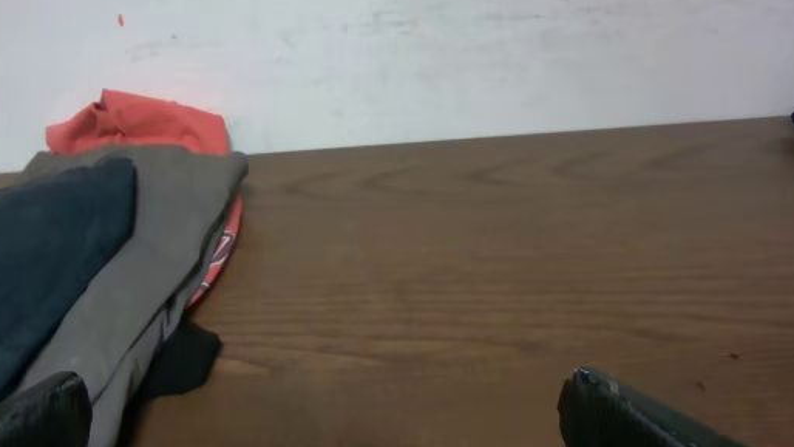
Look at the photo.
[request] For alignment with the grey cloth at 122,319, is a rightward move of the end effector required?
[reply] No.
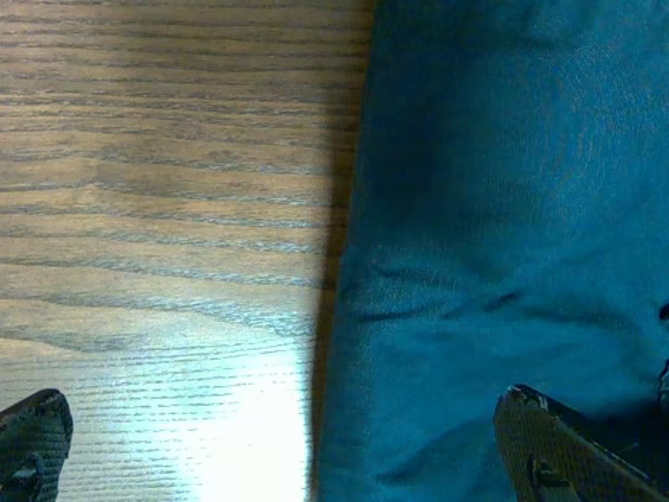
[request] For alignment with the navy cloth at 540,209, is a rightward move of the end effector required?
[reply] Yes.
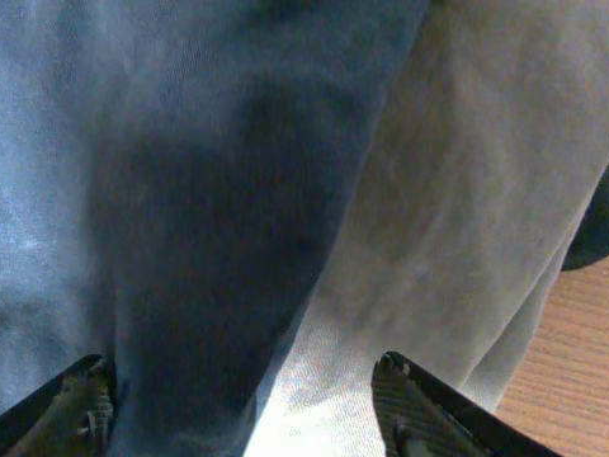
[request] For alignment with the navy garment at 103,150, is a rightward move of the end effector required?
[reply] No.
